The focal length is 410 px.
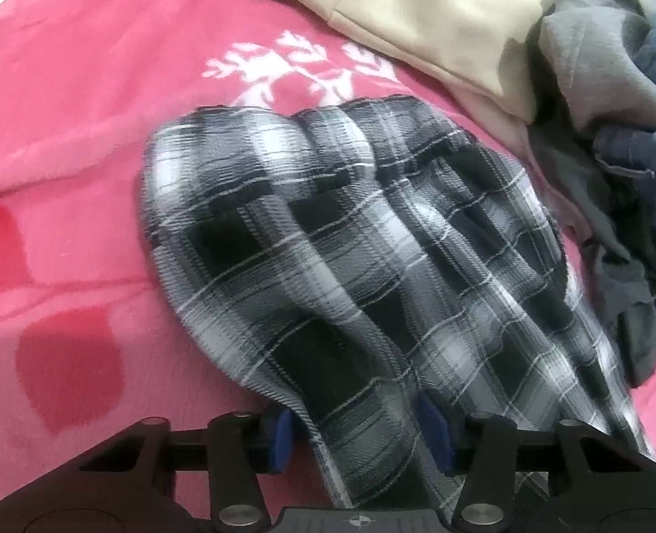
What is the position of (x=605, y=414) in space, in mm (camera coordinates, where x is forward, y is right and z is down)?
(209, 182, 94)

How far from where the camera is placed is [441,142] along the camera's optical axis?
0.23 meters

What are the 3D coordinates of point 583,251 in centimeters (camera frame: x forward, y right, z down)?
(28.6, 20.7, -1.6)

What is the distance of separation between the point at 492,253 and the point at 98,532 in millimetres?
218

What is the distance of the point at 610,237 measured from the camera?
27.5 centimetres

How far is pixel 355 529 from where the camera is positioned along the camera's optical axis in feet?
0.18

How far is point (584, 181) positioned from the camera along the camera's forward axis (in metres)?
0.27

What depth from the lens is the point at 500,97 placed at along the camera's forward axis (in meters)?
0.28

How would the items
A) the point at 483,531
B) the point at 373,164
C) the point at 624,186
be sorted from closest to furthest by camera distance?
the point at 483,531
the point at 373,164
the point at 624,186

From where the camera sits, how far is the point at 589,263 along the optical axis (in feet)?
0.91

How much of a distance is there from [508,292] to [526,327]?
2.2cm

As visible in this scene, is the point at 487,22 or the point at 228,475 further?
the point at 487,22

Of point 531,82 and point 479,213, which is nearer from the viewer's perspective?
point 479,213

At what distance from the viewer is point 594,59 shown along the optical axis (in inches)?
8.30

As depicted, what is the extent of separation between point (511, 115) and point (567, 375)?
206 millimetres

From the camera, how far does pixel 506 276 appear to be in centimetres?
21.4

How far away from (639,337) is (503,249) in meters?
0.16

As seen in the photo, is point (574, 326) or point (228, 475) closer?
point (228, 475)

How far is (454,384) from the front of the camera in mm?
175

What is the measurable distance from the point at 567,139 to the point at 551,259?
13.6 cm

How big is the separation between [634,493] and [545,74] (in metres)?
0.33

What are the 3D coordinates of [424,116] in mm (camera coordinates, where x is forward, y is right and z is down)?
(226, 55, -90)

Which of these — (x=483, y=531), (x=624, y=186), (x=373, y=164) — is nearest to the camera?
(x=483, y=531)
